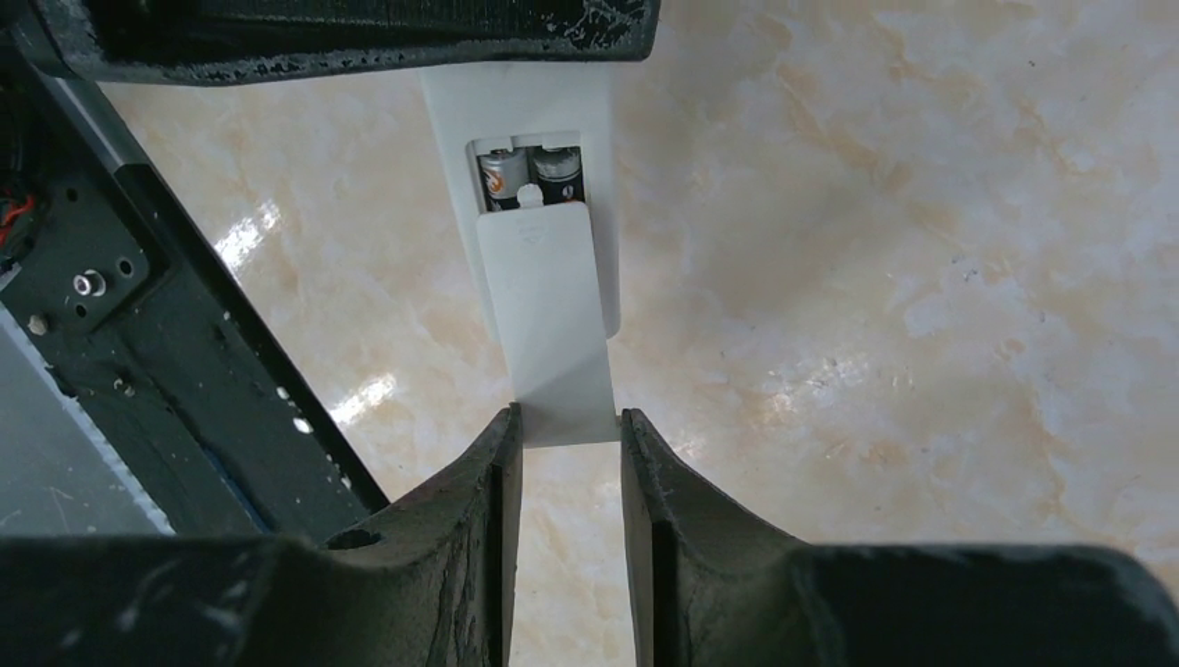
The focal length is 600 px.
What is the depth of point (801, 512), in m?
0.245
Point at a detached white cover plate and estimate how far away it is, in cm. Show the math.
Pixel: (534, 239)
Edges: (500, 334), (603, 320)
Size in pixels = √((603 − 500)² + (334 − 320)²) = 104 px
Physical size ≈ 2.4 cm
Depth = focal length × physical size ÷ size in pixels = 600 × 2.4 ÷ 104 = 13.8 cm
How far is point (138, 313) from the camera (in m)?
0.294
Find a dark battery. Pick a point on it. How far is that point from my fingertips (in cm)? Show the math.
Where the fingertips would meet: at (573, 420), depth ≈ 14.9 cm
Dark battery: at (558, 163), depth ≈ 12.3 cm
Ahead = object depth − fingertip depth = 12.3 − 14.9 = -2.6 cm
Right of the fingertips ≈ -0.3 cm
Down from the fingertips ≈ -5.6 cm
Distance = √(ahead² + right² + down²) = √((-2.6)² + (-0.3)² + (-5.6)²) = 6.2 cm
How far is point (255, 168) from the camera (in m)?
0.263
